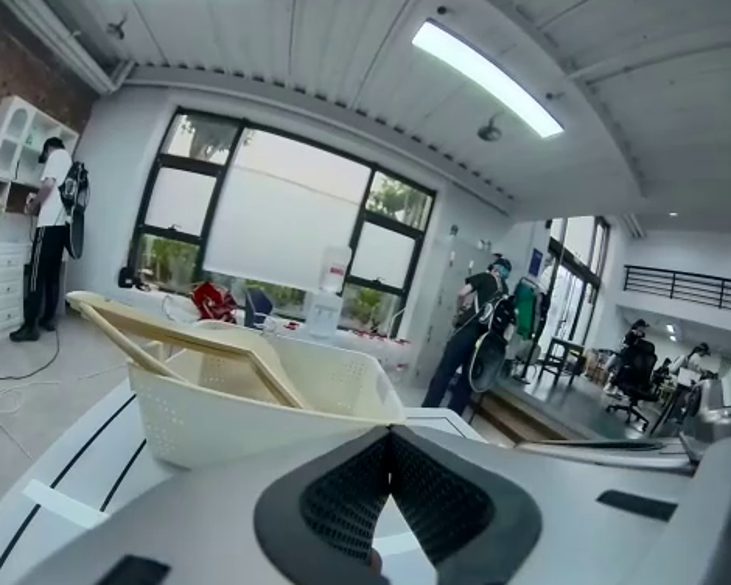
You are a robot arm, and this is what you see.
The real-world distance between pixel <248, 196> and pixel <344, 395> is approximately 286 centimeters.
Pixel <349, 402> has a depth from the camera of 48 centimeters.
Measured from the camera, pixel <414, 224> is 320 centimeters away.
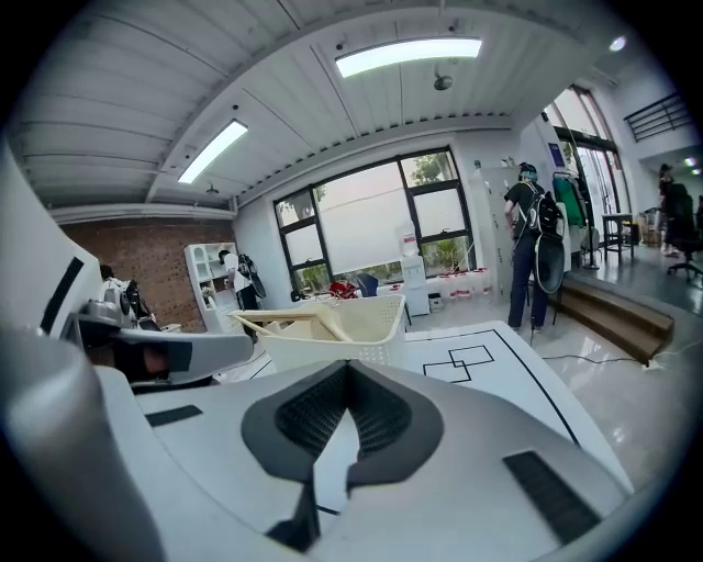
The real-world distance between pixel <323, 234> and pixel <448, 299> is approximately 248 centimeters.
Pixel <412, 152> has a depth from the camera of 237 centimeters.
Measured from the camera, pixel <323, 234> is 316 centimeters away.
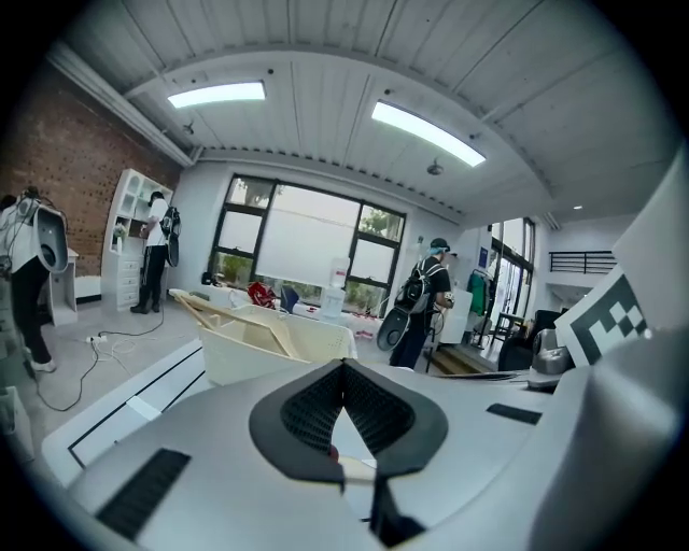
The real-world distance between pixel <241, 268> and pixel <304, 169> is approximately 213 centimeters.
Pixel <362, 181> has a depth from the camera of 261 centimeters.
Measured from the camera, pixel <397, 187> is 271 centimeters away.
